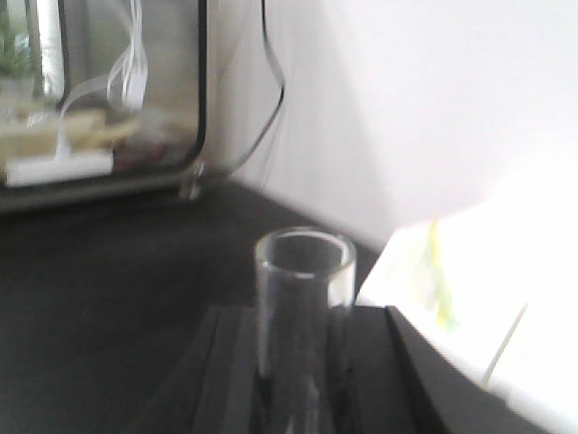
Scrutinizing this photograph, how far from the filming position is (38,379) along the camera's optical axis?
1.560 feet

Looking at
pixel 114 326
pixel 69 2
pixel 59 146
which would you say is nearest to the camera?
pixel 114 326

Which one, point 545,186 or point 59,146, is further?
point 59,146

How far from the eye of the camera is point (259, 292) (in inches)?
3.91

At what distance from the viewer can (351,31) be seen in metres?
0.809

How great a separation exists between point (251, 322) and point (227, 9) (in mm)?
1058

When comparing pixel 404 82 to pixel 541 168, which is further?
pixel 404 82

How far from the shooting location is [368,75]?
79.5 cm

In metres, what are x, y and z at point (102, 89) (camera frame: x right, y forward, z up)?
(-0.313, 0.844, 0.214)

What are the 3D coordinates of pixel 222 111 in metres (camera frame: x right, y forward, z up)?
(-0.150, 1.129, 0.239)

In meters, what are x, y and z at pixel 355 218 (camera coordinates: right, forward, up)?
(0.116, 0.869, -0.002)

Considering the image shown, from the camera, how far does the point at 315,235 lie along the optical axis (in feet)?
0.351

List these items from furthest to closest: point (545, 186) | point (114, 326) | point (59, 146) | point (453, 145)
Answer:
point (59, 146), point (453, 145), point (545, 186), point (114, 326)

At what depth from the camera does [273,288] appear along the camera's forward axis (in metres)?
0.095

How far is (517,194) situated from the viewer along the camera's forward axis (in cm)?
63.6

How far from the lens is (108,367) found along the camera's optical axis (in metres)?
0.501

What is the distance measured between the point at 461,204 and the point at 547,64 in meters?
0.211

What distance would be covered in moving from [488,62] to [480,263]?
0.260 m

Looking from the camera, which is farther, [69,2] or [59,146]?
[59,146]

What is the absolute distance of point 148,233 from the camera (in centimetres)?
82.1

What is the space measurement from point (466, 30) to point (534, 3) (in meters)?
0.091

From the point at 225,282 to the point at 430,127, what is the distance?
1.210ft

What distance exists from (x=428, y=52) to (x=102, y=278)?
547mm
